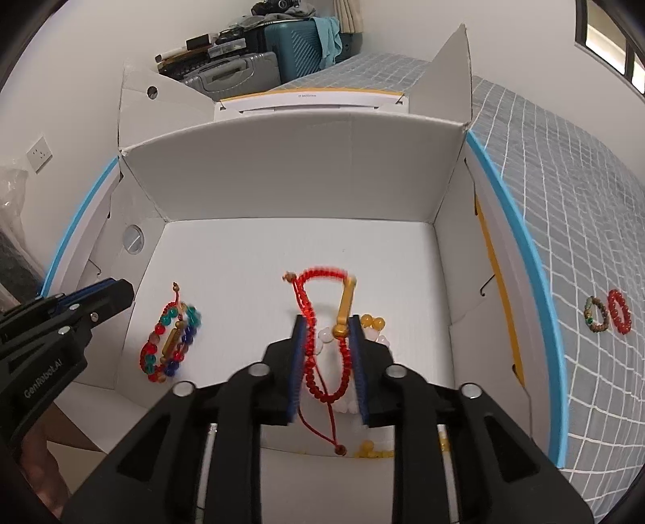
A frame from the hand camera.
Give an estimate of the distance between the point at <184, 323> and the point at <354, 124>. In centimeters, please. No need to be exact. Use a full sentence.
Answer:
The segment joining the point at <184, 323> and the point at <354, 124> has a length of 22 cm.
Give an estimate of the distance between the point at <231, 254> and the point at <281, 468>. In centimeters, please. No need to be exact. Use a full sentence.
Answer:
The segment joining the point at <231, 254> and the point at <281, 468> has a length of 20 cm.
Give an estimate of the distance between the point at <458, 68> and the point at <357, 229>. In centimeters, please. No need to be exact. Use a full sentence.
Answer:
The segment joining the point at <458, 68> and the point at <357, 229> has a length of 20 cm.
What's the depth to the point at <281, 468>? In centimeters, please. No need to be exact. Use a full sentence.
Answer:
The z-distance from the camera to the point at <281, 468> is 13 cm.
